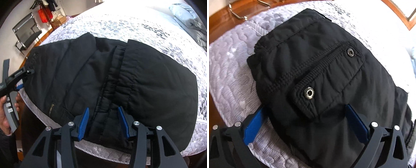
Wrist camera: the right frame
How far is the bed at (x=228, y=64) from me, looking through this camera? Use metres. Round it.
About 0.12 m.
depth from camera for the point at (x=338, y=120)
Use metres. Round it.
About 0.10 m.
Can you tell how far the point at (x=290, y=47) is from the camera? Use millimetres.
About 108 mm.
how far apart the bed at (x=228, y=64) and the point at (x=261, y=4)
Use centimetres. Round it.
About 154 cm.
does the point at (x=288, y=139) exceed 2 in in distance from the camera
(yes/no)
Yes.
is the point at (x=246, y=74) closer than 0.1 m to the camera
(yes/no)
No.
